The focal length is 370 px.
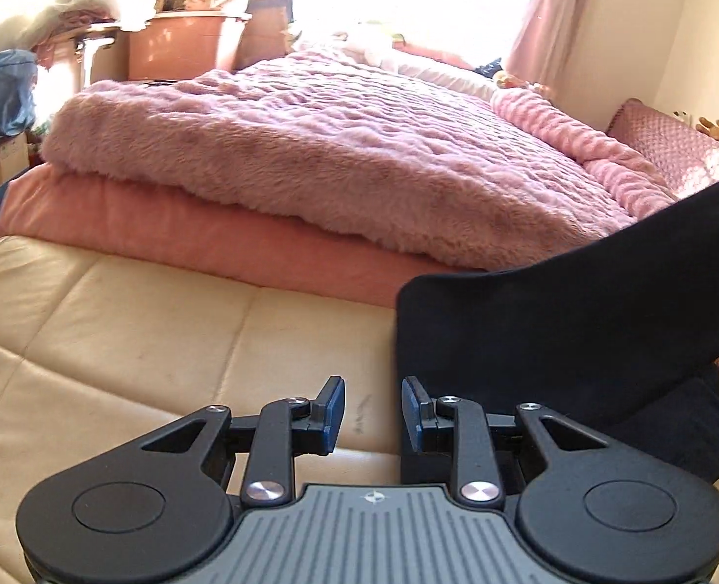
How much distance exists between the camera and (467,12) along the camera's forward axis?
1.790 metres

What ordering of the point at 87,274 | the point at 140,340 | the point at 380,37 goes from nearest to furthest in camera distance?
the point at 140,340 → the point at 87,274 → the point at 380,37

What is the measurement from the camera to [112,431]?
0.200 m

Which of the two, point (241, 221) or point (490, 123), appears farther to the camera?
point (490, 123)

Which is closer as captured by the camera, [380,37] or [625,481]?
[625,481]

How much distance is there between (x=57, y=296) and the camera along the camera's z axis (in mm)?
273

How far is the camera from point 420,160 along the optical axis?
0.404 m

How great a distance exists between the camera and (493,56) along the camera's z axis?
1957 millimetres

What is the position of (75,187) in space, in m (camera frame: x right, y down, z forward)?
(-0.371, -0.136, 0.355)

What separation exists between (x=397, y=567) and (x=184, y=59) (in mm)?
1914

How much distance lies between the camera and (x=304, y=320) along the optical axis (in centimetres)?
33.4

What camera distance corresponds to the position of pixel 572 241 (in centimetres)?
41.6

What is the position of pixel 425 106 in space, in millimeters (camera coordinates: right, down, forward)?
(210, -608, 1072)

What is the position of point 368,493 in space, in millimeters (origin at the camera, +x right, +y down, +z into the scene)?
(1, 37, 60)

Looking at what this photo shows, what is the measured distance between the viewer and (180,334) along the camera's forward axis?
0.937 ft

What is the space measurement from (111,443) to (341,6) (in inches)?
95.94

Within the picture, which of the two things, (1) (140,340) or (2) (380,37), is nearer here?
(1) (140,340)

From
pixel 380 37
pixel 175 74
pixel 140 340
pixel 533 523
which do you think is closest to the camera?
pixel 533 523

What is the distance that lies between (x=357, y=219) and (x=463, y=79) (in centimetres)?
192.5

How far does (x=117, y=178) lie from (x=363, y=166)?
0.298 m

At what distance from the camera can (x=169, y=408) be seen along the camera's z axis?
23.1 cm

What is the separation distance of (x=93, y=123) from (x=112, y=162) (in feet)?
0.224

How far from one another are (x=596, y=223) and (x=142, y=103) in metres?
0.650
